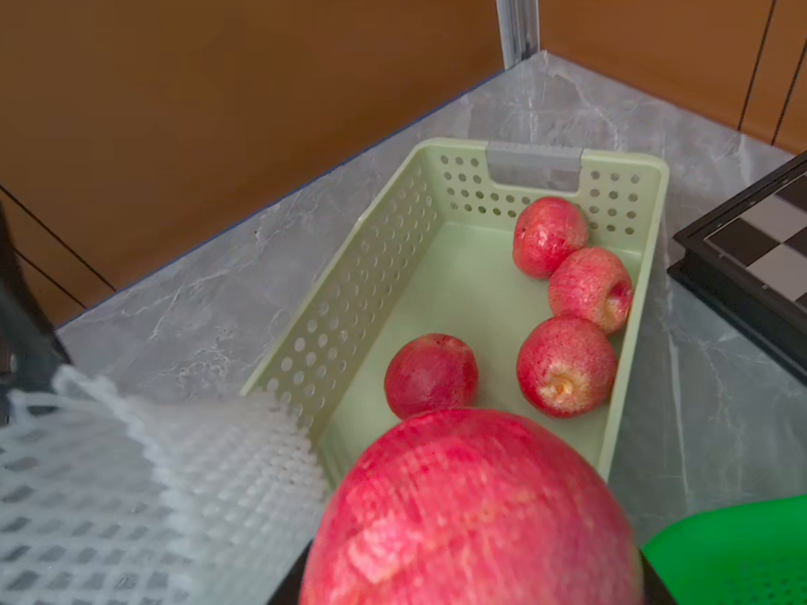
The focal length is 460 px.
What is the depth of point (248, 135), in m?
0.56
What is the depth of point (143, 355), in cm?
43.2
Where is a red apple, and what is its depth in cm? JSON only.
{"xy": [471, 590], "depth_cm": 6.6}
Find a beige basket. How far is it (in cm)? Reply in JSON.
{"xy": [420, 272], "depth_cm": 43.1}
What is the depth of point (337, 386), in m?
0.36
